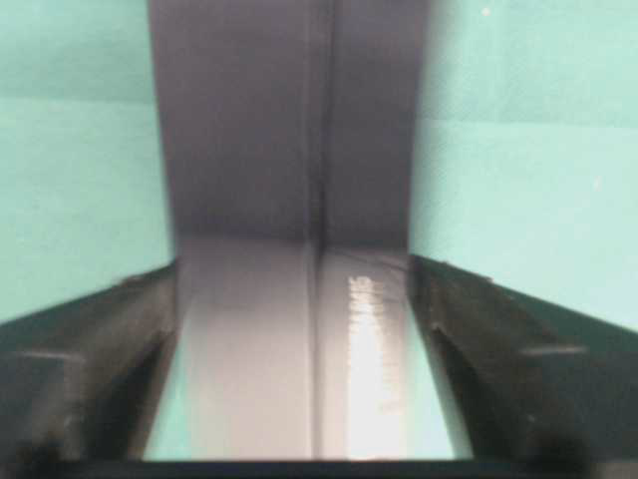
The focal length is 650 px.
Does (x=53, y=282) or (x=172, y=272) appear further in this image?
(x=53, y=282)

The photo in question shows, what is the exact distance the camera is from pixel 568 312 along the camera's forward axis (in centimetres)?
10.5

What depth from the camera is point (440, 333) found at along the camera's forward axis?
0.454ft

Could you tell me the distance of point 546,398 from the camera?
8.5 cm

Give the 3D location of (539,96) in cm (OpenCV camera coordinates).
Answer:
(8.0, -4.9, 21.3)

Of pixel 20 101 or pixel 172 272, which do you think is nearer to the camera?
pixel 172 272

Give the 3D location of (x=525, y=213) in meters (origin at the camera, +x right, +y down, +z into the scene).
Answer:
(0.082, -0.012, 0.231)

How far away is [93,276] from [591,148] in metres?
0.18

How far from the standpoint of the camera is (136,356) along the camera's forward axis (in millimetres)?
114

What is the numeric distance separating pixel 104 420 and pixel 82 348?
3.0cm

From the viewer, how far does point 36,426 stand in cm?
8.0

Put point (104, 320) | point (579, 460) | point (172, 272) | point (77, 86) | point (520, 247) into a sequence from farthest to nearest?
point (520, 247) > point (77, 86) > point (172, 272) > point (104, 320) > point (579, 460)

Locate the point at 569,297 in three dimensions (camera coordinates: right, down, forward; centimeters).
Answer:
(10.4, 2.0, 24.5)

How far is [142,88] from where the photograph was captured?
0.21m

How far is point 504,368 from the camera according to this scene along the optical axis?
0.10 meters

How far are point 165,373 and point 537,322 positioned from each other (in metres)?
0.07

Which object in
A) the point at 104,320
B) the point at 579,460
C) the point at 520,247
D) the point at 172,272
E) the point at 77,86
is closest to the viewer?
the point at 579,460

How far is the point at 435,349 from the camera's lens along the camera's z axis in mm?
144

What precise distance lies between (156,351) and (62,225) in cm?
11.5

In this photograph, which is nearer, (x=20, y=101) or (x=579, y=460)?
(x=579, y=460)

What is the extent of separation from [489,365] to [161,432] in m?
0.20

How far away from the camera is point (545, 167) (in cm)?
22.4

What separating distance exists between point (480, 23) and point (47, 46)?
136 millimetres
